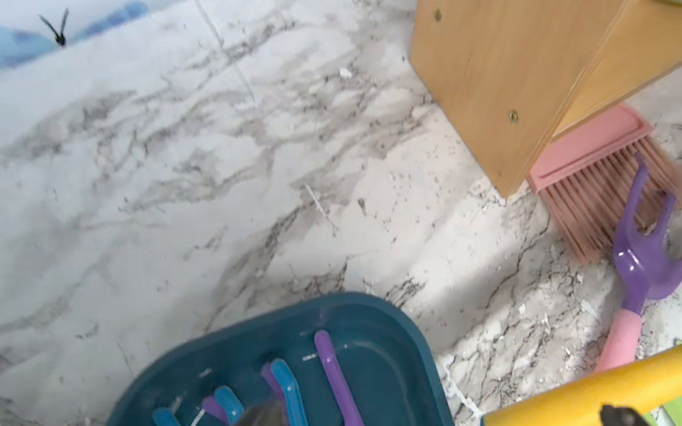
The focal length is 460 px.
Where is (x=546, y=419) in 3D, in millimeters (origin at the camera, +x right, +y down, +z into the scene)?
(84, 79, 180)

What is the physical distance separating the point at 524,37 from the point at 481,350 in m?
0.19

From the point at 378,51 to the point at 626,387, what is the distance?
319 millimetres

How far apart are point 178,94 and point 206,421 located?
241 millimetres

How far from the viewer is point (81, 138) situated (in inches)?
15.86

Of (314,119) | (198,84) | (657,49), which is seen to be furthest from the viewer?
(198,84)

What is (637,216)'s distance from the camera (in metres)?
0.31

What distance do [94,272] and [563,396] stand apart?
0.31m

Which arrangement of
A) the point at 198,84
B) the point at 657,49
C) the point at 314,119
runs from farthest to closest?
1. the point at 198,84
2. the point at 314,119
3. the point at 657,49

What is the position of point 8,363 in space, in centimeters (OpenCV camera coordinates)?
(-19.9, 8.5, 34.4)

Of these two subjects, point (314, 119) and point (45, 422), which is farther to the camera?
point (314, 119)

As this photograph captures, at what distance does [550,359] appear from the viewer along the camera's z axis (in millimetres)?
298

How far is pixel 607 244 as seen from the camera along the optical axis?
30.9 cm

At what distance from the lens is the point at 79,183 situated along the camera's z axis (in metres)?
0.39

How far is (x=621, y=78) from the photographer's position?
11.24 inches

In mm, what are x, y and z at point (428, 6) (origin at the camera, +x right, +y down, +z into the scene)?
(66, -145, 327)

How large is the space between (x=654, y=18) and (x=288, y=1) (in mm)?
322

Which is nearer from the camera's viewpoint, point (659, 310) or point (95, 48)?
point (659, 310)

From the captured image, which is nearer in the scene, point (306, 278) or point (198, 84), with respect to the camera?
point (306, 278)

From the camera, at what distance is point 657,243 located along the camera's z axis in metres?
0.29

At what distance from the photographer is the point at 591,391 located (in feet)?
0.59

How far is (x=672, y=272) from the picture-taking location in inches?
11.63

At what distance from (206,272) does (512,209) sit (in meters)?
0.23
